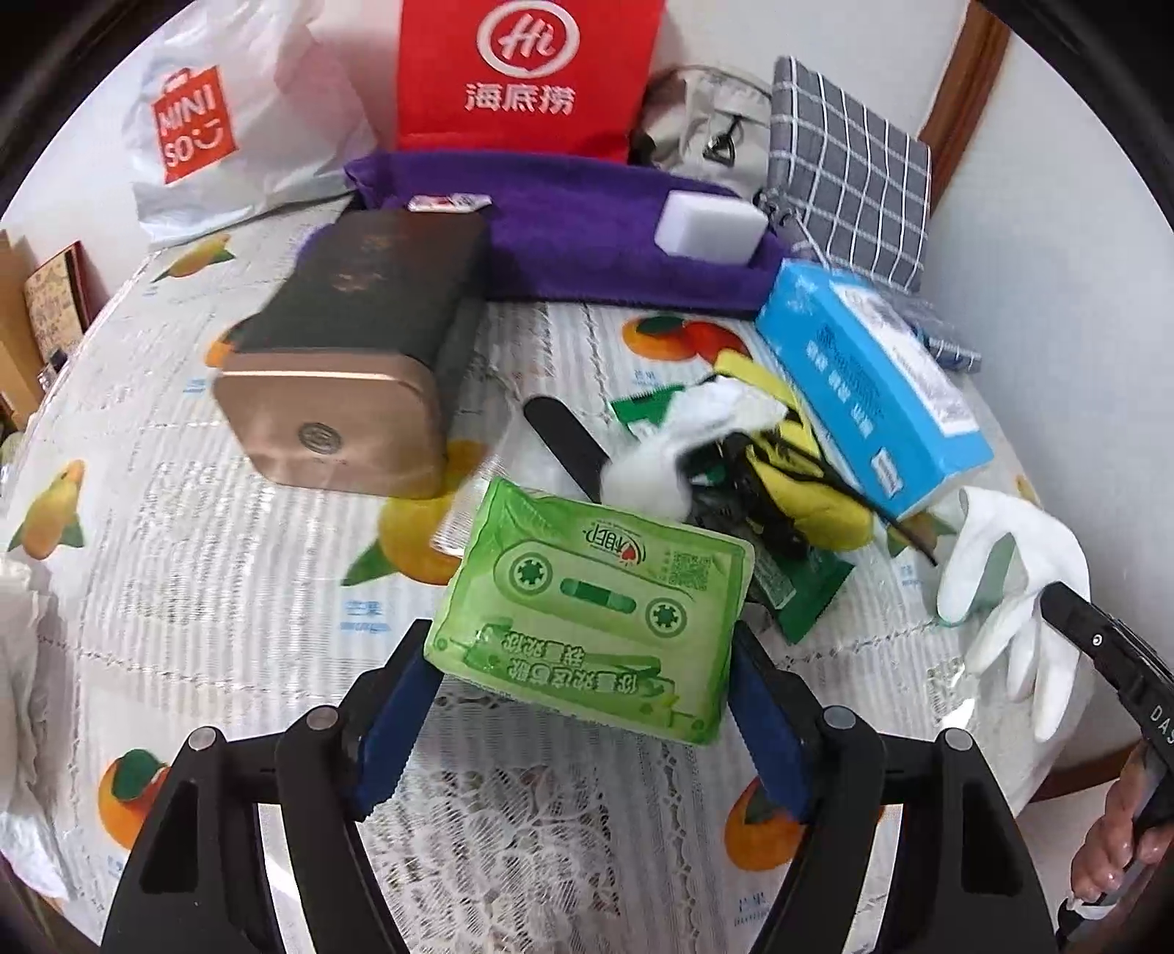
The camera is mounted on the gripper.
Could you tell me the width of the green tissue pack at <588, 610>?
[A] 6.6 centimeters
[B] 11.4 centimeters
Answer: [A]
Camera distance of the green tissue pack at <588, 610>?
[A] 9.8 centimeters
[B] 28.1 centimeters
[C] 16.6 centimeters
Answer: [A]
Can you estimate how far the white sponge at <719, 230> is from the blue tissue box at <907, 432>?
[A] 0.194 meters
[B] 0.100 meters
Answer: [A]
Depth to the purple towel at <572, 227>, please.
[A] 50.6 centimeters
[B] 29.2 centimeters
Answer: [B]
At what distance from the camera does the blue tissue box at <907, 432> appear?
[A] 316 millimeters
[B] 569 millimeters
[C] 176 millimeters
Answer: [C]
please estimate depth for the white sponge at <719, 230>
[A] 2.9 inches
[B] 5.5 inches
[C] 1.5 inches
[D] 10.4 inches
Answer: [D]
